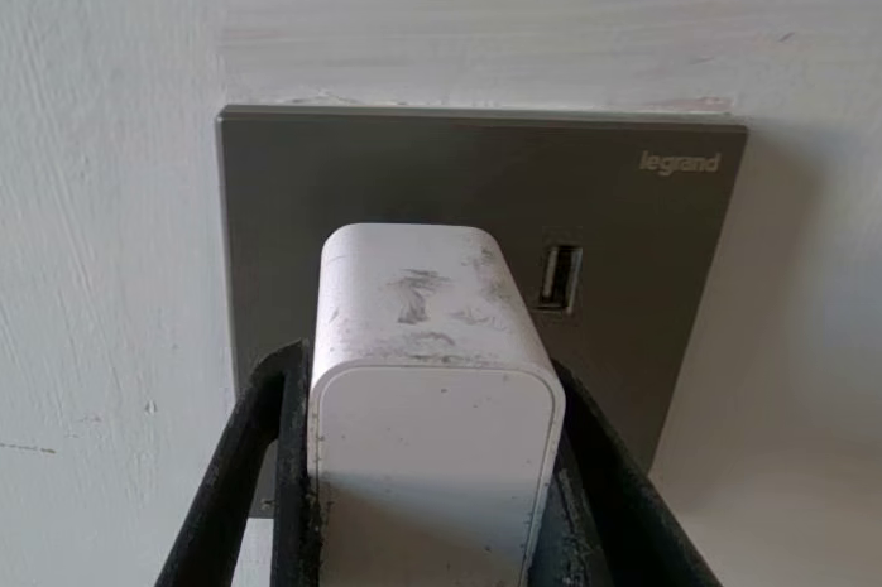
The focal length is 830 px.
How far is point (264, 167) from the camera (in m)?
0.14
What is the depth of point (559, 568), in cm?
9.2
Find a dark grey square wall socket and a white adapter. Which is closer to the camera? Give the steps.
Dark grey square wall socket: at (595, 191), depth ≈ 14.5 cm
White adapter: at (437, 395), depth ≈ 9.3 cm
Comparison: 9.3 < 14.5
Closer: white adapter
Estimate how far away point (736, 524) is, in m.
0.20
